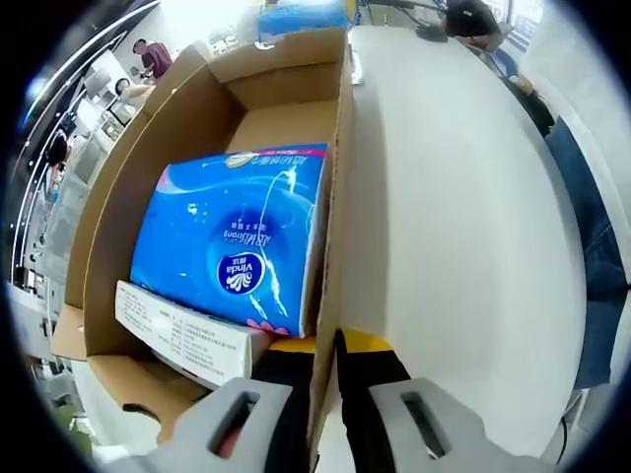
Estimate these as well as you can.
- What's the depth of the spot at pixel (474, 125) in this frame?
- 16.5 centimetres
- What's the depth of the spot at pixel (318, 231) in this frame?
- 8.7 centimetres
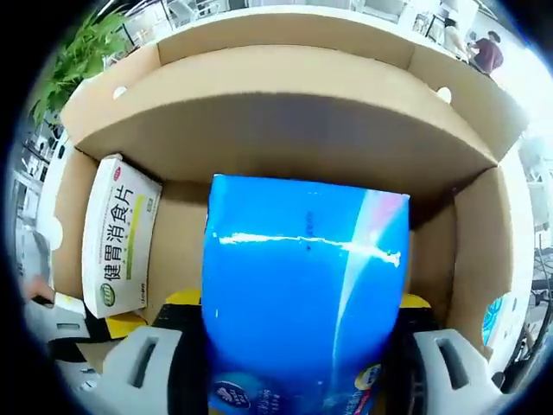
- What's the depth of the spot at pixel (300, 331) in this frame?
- 6.0 centimetres
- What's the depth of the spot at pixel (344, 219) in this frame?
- 6.7 centimetres
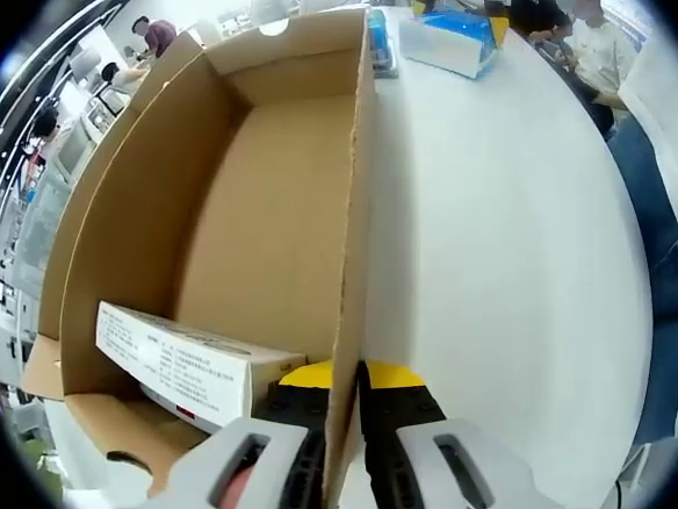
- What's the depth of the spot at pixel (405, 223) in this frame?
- 14.7 centimetres
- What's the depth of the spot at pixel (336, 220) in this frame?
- 15.2 centimetres
